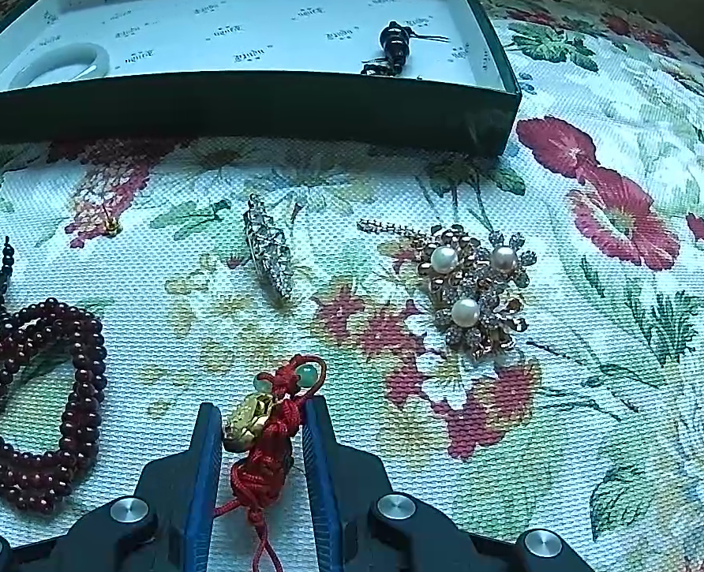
Depth-wise, the surface at (243, 416) or the pearl brooch at (475, 282): which comes first?
Answer:
Between the surface at (243, 416) and the pearl brooch at (475, 282), the one more in the foreground is the surface at (243, 416).
Depth-wise, the surface at (432, 431) or the silver clip at (278, 251): which comes first?
Answer:
Between the surface at (432, 431) and the silver clip at (278, 251), the one more in the foreground is the surface at (432, 431).
Depth-wise, the surface at (332, 177) or the surface at (602, 493): which comes first?
Answer:
Between the surface at (332, 177) and the surface at (602, 493), the one more in the foreground is the surface at (602, 493).
Depth-wise, the surface at (329, 3) or the surface at (147, 278): which comes first?
Answer:
Between the surface at (329, 3) and the surface at (147, 278), the one more in the foreground is the surface at (147, 278).
From where this photo was taken, how far away is the surface at (265, 472)?
Answer:
The surface at (265, 472) lies at roughly 109 mm from the camera.
Now find how far the pearl brooch at (475, 282) is from the surface at (243, 416).
Answer:
The distance separating the surface at (243, 416) and the pearl brooch at (475, 282) is roughly 85 mm.
